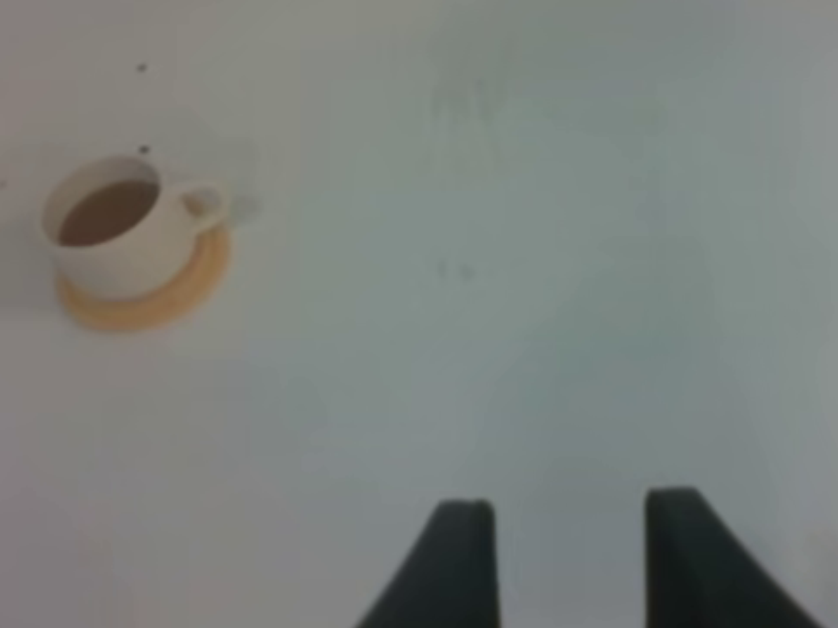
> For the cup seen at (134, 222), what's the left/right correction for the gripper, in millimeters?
166 left
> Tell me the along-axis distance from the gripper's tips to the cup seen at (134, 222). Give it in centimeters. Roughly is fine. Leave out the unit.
35
